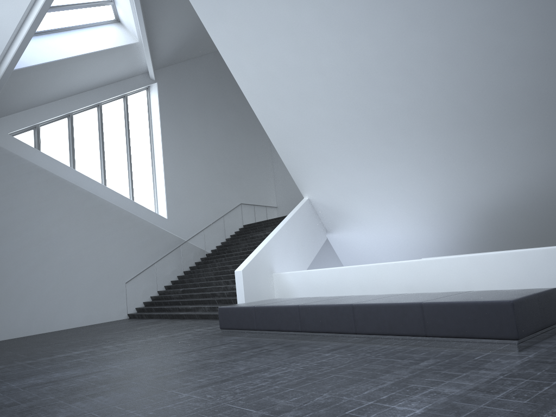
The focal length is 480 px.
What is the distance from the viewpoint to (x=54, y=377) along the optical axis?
6.76m

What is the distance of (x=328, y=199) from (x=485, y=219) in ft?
18.4

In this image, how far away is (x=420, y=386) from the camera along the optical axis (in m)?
4.35

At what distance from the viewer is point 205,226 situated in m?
21.7

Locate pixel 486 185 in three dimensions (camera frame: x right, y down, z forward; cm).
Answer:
(520, -56, 1200)

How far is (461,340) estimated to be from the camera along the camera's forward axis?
5.82m

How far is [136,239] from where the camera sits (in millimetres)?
18190

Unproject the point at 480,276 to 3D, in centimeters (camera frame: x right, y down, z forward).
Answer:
(399, 133, 948)

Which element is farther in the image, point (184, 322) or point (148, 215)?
point (148, 215)

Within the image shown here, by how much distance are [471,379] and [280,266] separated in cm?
1046

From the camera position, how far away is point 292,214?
1630 centimetres

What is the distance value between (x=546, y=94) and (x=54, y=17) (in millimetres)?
13499

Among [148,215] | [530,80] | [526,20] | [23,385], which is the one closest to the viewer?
[23,385]

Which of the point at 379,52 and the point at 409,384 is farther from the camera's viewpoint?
the point at 379,52

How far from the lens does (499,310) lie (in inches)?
216

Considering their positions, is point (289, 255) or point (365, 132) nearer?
point (365, 132)

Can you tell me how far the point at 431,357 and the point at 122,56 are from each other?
15.6 metres

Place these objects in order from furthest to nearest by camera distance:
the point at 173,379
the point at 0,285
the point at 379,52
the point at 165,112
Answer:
the point at 165,112 → the point at 0,285 → the point at 379,52 → the point at 173,379

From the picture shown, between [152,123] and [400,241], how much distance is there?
11388 millimetres

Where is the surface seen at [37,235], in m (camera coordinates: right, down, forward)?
(-7.46, 0.85, 14.94)

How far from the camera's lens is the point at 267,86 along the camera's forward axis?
13611 millimetres

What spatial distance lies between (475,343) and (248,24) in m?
9.29

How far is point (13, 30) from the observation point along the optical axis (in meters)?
11.9
